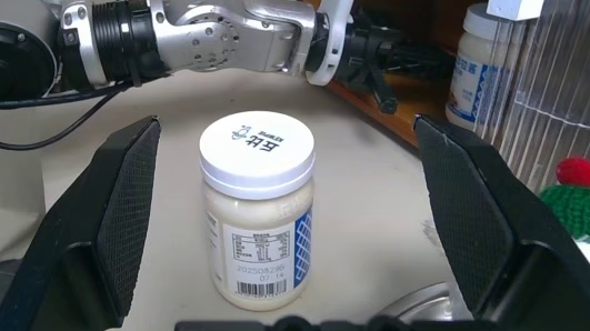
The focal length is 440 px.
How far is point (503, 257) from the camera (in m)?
0.069
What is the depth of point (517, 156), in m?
0.245
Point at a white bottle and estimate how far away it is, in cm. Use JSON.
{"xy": [256, 152], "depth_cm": 19.9}
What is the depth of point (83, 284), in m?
0.069
